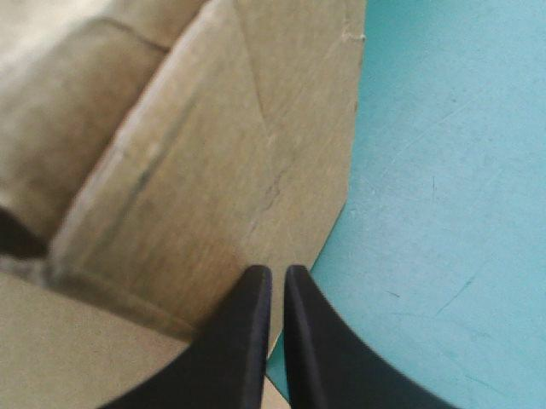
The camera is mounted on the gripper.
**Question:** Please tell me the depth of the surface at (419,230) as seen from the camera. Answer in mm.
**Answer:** 231 millimeters

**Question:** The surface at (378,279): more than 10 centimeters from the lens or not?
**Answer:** yep

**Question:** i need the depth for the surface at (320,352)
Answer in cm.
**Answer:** 7.6 centimeters

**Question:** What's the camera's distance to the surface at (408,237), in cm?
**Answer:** 23.1 centimeters

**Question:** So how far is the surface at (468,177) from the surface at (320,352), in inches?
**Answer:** 7.6 inches

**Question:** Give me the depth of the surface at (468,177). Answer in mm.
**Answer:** 238 millimeters

